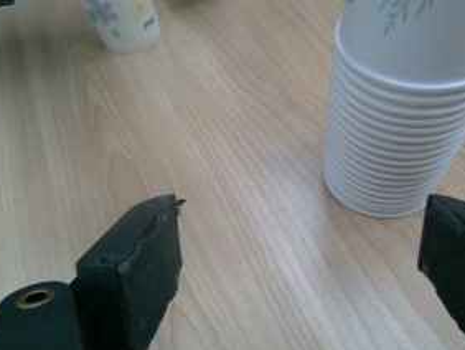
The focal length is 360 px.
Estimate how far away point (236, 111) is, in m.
0.274
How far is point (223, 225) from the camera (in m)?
0.218
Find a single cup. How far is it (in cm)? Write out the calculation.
Position in the image: (121, 20)
Edges: (94, 26), (159, 26)
Span in pixels = 159 − 94 = 65 px
Physical span ≈ 5.4 cm
Depth = focal length × physical span / span in pixels = 360 × 5.4 / 65 = 29.9 cm
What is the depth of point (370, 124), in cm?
16.1
